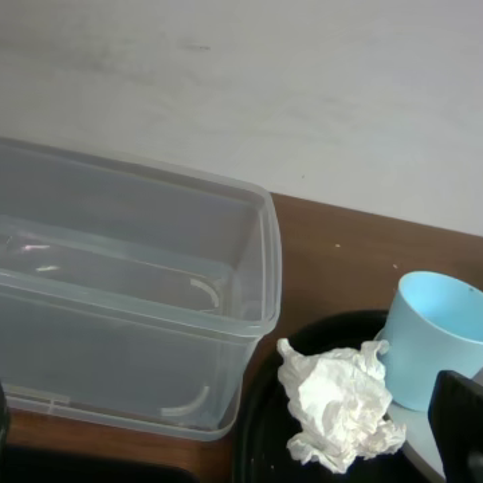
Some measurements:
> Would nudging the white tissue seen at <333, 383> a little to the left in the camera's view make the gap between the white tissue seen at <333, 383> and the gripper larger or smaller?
Smaller.
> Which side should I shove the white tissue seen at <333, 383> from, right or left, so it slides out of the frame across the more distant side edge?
Right.
